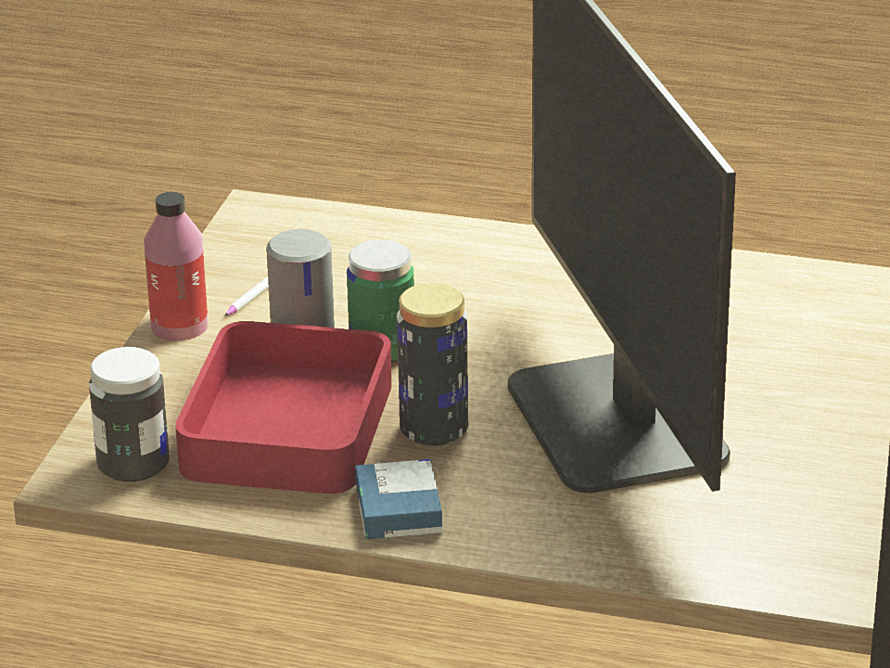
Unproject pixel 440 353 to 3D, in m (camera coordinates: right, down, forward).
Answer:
(-0.004, 0.018, 2.560)

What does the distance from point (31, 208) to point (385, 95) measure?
715mm

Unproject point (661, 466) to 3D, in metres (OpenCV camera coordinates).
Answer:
(0.207, 0.126, 2.568)

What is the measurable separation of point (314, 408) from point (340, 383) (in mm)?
52

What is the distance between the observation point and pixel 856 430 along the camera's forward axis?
2.634 meters

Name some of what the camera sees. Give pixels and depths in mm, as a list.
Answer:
- bin (285, 406): 2678 mm
- jar (377, 287): 2698 mm

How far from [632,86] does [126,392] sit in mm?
553

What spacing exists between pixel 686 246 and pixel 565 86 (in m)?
0.330

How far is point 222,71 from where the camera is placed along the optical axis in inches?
194.31

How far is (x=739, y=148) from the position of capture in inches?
183.04

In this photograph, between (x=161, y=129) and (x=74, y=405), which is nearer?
(x=74, y=405)

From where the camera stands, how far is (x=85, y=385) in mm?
4027

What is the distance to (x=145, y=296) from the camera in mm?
4248

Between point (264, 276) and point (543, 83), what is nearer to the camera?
point (543, 83)

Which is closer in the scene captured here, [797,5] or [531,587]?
[531,587]

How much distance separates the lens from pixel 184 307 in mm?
2774

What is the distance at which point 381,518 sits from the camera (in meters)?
2.479

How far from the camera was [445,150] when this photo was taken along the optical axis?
4.658 meters
